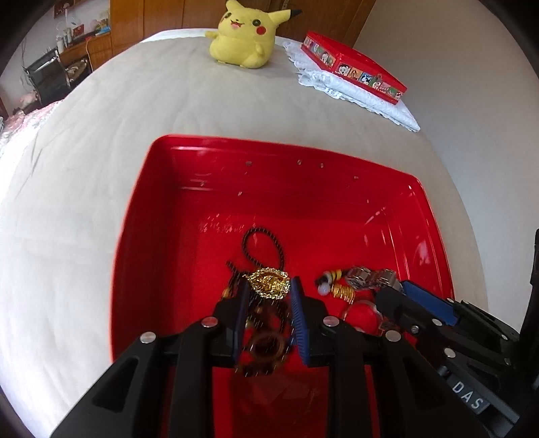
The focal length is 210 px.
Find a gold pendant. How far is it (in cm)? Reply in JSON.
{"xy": [268, 282], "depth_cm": 12.3}
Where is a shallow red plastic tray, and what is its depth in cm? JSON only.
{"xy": [336, 210], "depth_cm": 21.0}
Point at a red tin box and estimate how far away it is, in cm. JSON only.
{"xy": [334, 57], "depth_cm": 31.6}
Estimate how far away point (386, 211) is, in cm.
22.0
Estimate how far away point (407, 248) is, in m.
0.190
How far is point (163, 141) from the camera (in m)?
0.124
